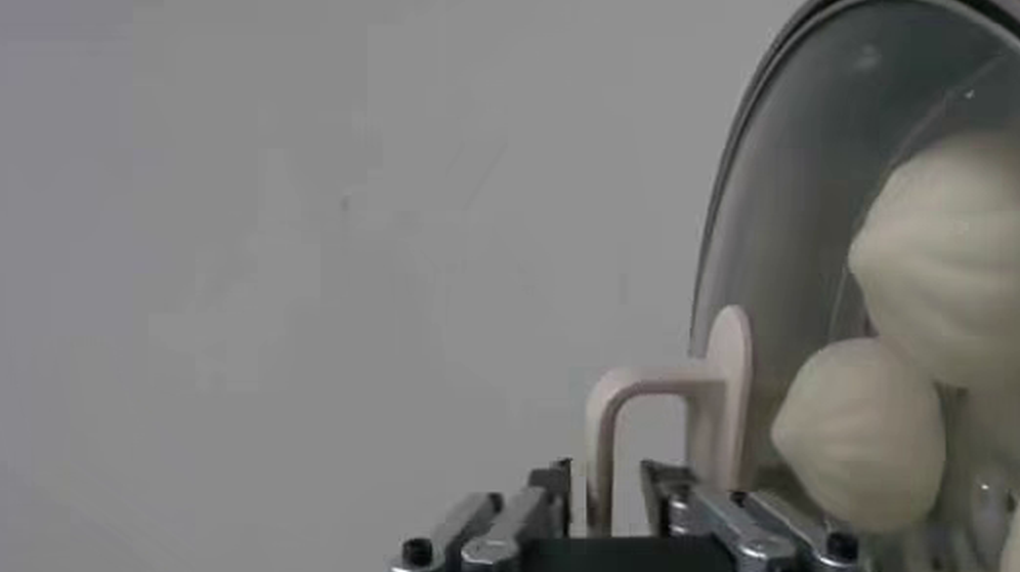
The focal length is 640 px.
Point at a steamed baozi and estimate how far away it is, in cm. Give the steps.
Position in the image: (858, 426)
Opposite edges: (794, 379), (936, 492)
Size in pixels = √((936 - 794)² + (492 - 379)²) = 181 px
Physical size ≈ 6.5 cm
Distance = focal length · physical size / size in pixels = 640 · 6.5 / 181 = 23.0 cm
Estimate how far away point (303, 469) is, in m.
0.498
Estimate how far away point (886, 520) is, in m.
0.236
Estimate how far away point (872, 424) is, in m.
0.231
